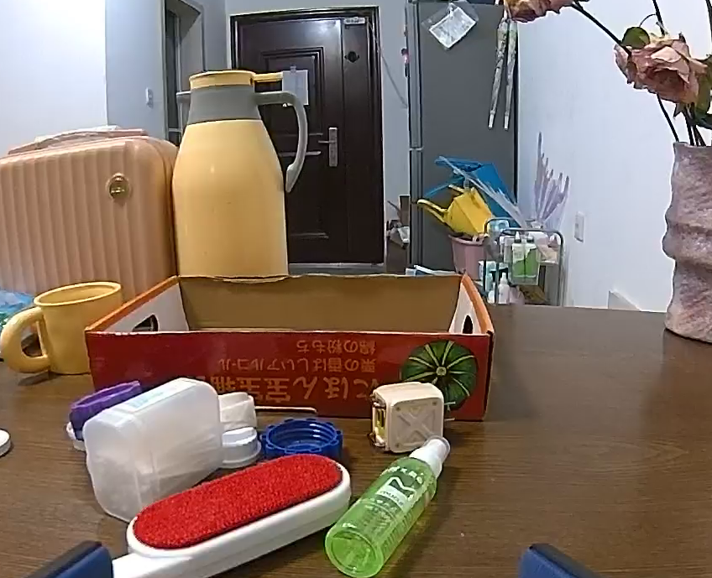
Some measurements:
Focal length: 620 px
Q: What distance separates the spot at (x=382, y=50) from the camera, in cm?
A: I'd say 471.4cm.
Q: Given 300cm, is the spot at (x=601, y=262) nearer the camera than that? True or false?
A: true
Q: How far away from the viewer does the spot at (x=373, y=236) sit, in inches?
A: I'd estimate 197.5in.
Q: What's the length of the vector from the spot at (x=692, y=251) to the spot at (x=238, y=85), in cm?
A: About 57.4cm, straight-line.
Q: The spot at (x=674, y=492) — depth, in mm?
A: That's 358mm.
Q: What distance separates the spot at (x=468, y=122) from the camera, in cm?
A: The depth is 317.6cm.
